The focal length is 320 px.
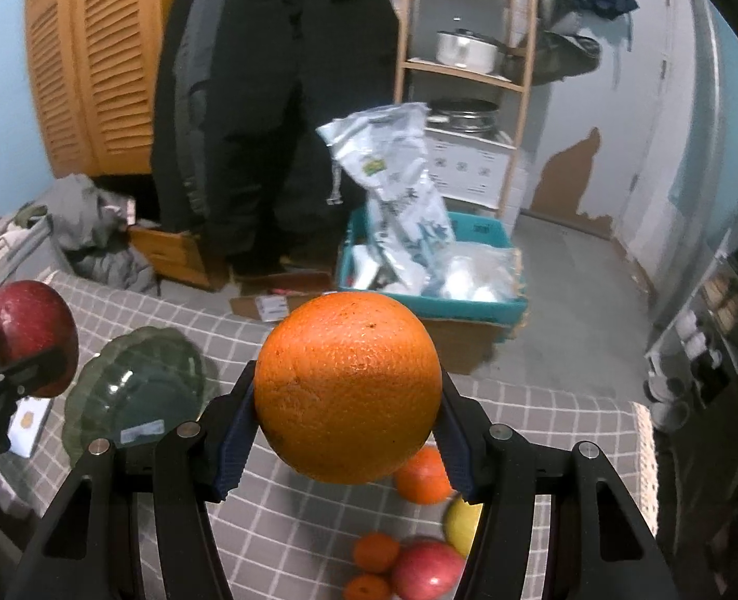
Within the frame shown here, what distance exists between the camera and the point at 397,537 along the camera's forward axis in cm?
27.6

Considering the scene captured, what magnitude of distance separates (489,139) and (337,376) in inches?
31.98

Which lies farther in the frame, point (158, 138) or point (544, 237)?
point (544, 237)

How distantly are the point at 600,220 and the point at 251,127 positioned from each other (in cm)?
182.2

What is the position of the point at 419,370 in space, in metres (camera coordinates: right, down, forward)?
(0.015, 0.020, 0.091)

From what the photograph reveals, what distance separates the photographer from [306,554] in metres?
0.249

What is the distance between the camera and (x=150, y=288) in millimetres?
907

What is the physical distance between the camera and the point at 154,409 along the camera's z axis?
0.338m

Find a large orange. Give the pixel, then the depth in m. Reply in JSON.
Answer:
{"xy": [346, 386], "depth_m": 0.084}

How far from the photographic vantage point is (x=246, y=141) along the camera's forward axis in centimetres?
48.4

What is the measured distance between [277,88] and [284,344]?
544 mm

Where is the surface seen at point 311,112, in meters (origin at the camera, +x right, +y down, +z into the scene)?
(-0.100, -0.342, 0.508)

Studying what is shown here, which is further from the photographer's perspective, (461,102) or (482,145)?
(461,102)

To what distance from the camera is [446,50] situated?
563mm

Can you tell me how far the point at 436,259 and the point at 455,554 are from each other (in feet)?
1.577

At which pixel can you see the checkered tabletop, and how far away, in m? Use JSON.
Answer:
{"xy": [540, 415], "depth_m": 0.365}

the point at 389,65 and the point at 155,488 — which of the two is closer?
the point at 155,488

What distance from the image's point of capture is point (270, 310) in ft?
2.564

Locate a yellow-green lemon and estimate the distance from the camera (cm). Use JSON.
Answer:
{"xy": [462, 521], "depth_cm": 25.4}

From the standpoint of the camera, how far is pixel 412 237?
0.568m

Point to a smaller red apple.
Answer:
[426, 563]
